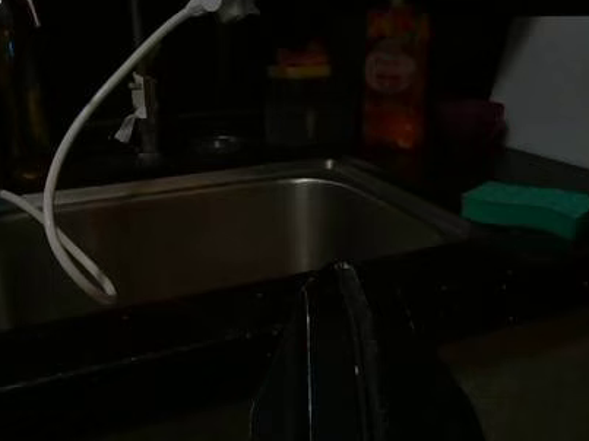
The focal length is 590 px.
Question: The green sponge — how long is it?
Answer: 11.5 cm

